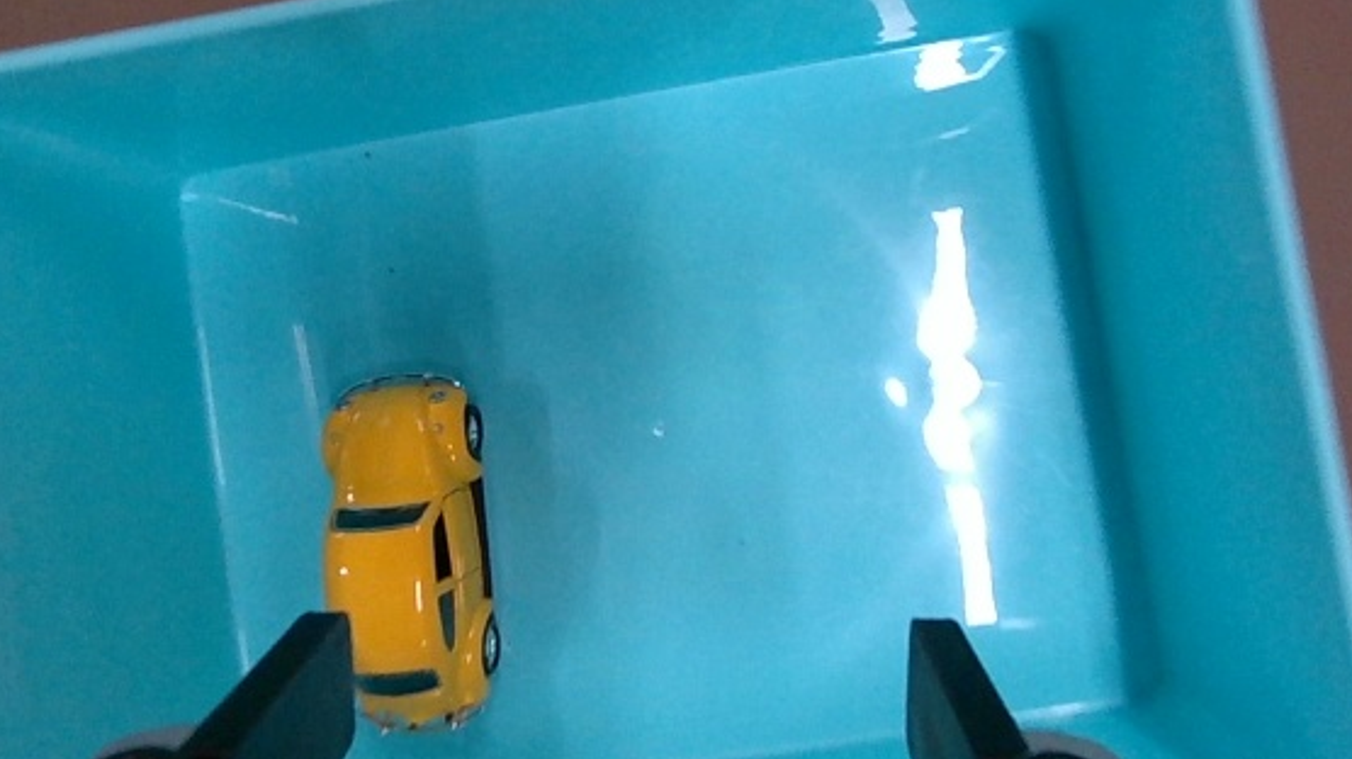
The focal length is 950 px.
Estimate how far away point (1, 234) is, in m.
0.249
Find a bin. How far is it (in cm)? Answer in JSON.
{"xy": [1270, 273], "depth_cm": 21.5}
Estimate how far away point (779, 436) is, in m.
0.307
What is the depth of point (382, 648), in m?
0.272
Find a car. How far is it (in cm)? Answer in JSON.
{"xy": [412, 551], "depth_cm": 27.5}
